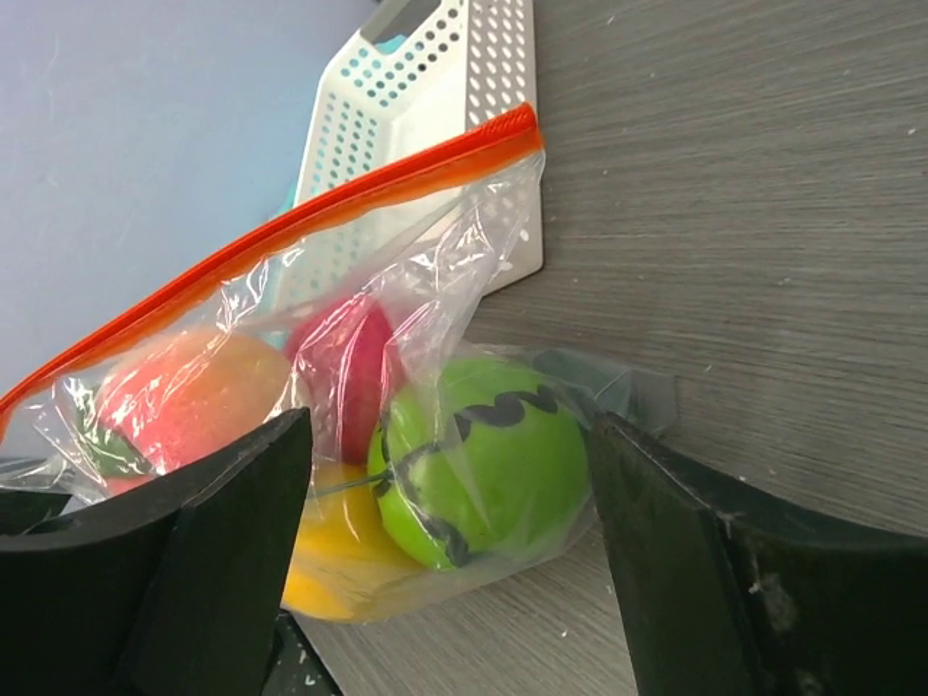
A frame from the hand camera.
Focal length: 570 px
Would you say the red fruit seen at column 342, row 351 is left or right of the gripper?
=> left
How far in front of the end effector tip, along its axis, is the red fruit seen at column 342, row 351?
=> approximately 40mm
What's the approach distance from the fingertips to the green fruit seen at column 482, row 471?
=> approximately 6mm
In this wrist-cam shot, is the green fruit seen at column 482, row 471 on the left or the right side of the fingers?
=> right
